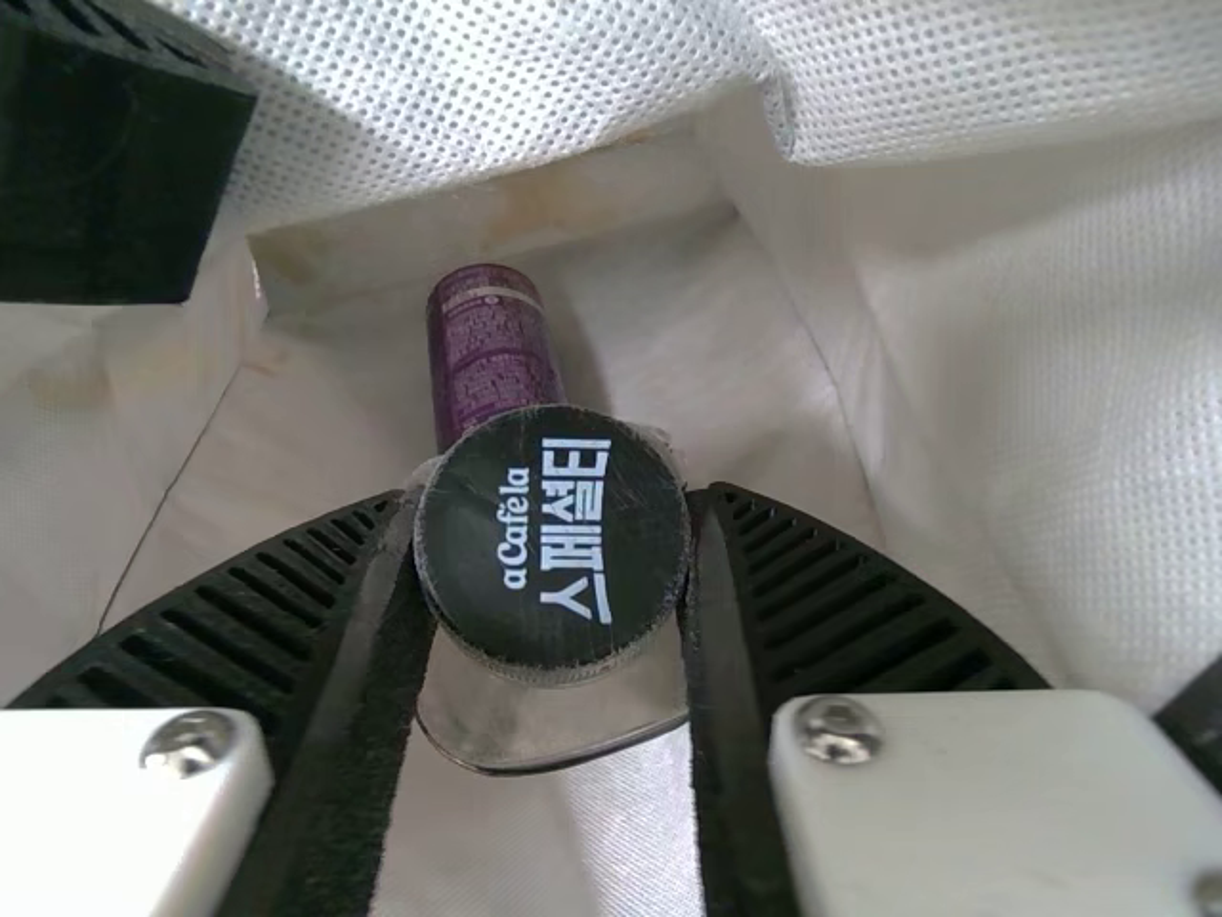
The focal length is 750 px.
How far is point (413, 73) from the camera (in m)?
0.08
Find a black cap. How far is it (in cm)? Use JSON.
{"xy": [554, 539], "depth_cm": 9.8}
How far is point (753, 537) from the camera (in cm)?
10.1
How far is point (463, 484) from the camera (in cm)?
9.9
